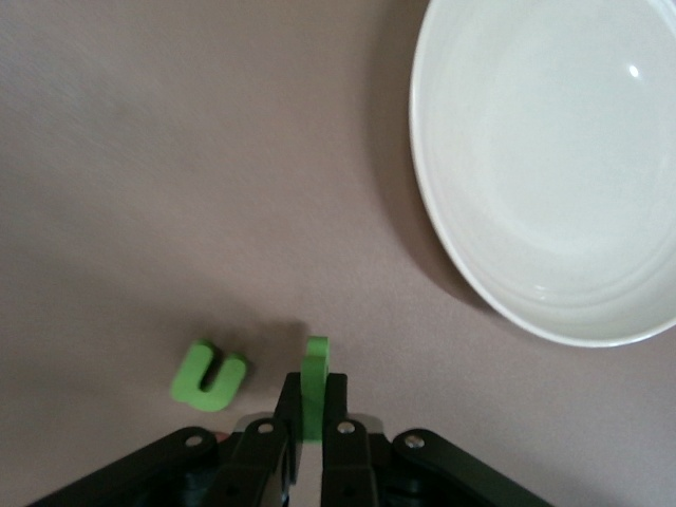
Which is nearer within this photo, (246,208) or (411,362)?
(246,208)

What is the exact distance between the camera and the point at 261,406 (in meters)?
0.172

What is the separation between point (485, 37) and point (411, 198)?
7.6 cm

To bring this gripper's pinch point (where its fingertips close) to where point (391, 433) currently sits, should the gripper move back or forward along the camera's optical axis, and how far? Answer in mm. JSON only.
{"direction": "forward", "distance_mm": 25}

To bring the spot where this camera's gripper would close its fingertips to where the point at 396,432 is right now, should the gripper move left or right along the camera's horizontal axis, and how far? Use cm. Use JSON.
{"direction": "right", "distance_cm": 3.6}

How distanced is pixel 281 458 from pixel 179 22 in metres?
0.154

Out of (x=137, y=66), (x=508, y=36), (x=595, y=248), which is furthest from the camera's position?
(x=595, y=248)

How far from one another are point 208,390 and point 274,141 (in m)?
0.102

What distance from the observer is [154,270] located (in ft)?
0.515

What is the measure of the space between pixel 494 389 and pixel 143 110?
7.79 inches

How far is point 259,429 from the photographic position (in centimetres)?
11.8

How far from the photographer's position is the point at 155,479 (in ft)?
0.315

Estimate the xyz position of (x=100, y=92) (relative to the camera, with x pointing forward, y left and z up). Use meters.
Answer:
(0.147, 0.087, 0.060)

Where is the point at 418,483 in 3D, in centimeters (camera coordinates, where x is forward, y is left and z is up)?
(10.3, -2.0, -5.7)

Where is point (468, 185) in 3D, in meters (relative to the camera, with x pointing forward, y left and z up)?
(0.183, -0.057, 0.032)

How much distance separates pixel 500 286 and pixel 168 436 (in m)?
0.141

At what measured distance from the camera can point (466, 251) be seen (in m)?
0.172

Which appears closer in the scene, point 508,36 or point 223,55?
point 223,55

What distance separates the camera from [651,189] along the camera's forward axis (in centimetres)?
20.7

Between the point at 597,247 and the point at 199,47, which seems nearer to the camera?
the point at 199,47

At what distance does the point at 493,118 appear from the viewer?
0.184 meters

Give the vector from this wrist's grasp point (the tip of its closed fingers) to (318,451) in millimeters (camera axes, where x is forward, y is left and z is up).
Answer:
(17, 0, -24)

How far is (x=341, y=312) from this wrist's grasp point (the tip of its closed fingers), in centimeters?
4.2

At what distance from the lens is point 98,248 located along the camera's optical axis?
151 millimetres

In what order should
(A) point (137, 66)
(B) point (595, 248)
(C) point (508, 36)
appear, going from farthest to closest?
(B) point (595, 248)
(C) point (508, 36)
(A) point (137, 66)

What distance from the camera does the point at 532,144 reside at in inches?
7.48

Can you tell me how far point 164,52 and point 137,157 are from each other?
0.040 meters
